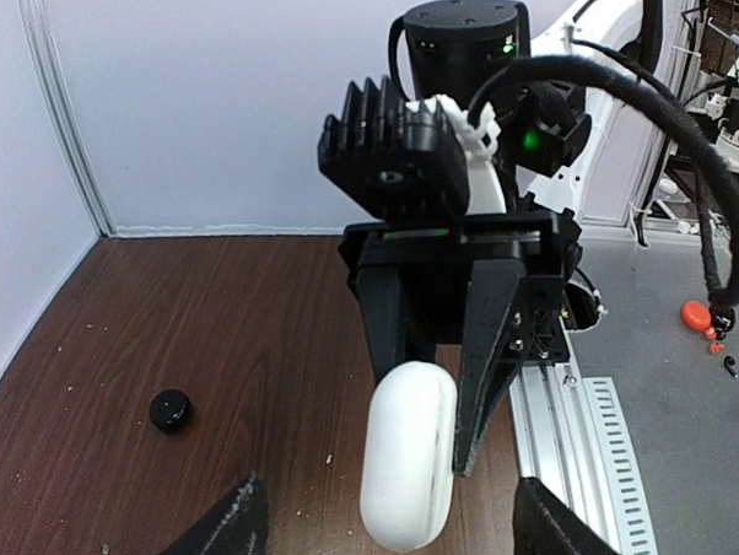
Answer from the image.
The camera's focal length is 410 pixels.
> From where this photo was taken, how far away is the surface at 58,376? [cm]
44.4 cm.
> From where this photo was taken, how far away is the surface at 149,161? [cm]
64.9 cm.
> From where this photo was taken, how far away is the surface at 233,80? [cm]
55.4 cm.
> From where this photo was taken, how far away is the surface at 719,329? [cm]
42.9 cm.
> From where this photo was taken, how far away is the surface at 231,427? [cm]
39.8 cm.
